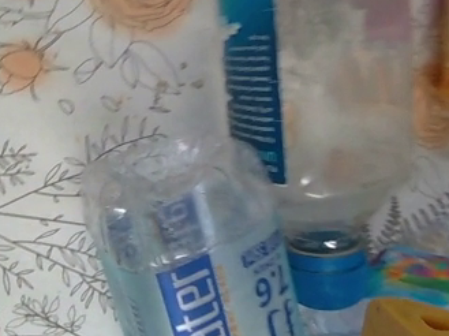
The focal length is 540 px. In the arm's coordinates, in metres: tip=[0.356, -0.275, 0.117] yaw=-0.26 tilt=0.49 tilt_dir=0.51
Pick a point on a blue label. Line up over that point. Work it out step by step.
Blue label: pixel (253, 80)
Spot straight below the gripper: (99, 230)
Gap right in the image: about 0.053 m
Gap up in the image: about 0.041 m
Image right, in the arm's axes = (cos(yaw), sin(yaw)) = (cos(-0.26), sin(-0.26)) = (0.966, -0.257)
Image up, in the arm's axes = (-sin(yaw), cos(yaw)) = (0.257, 0.966)
Move = gap right * image right + gap up * image up = 0.053 * (0.966, -0.257) + 0.041 * (0.257, 0.966) = (0.062, 0.026) m
Target = tip + move = (0.356, -0.275) + (0.062, 0.026) = (0.418, -0.249) m
Length of the move = sqrt(0.062^2 + 0.026^2) = 0.067 m
Lined up already (within 0.02 m)? 0.067 >= 0.02, so no
